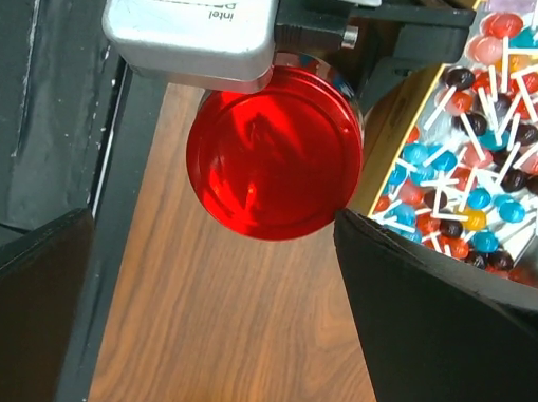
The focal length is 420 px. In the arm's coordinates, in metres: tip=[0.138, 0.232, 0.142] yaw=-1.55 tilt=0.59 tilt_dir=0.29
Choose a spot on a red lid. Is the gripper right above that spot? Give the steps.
Red lid: at (275, 152)
Spot straight below the gripper: (212, 211)
Gap right in the image ≈ 0.021 m
Gap up in the image ≈ 0.024 m
Image right, in the arm's axes = (cos(yaw), sin(yaw)) = (cos(-1.55), sin(-1.55)) = (0.021, -1.000)
Image up, in the arm's axes = (-sin(yaw), cos(yaw)) = (1.000, 0.021)
Move = gap right × image right + gap up × image up = 0.021 × (0.021, -1.000) + 0.024 × (1.000, 0.021) = (0.024, -0.020) m
Goal = tip + move = (0.138, 0.232) + (0.024, -0.020) = (0.162, 0.212) m
Length of the move = √(0.024² + (-0.020)²) = 0.031 m
Lined up (within 0.02 m)? 0.031 ≥ 0.02, so no
